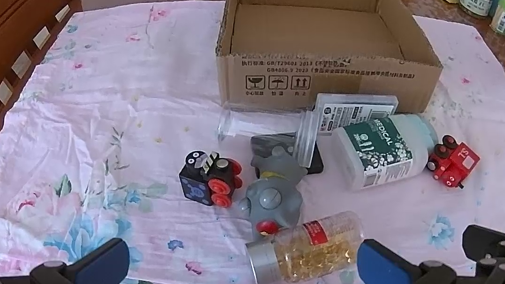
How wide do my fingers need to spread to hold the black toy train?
51 mm.
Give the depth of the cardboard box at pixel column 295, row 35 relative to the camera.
480 mm.
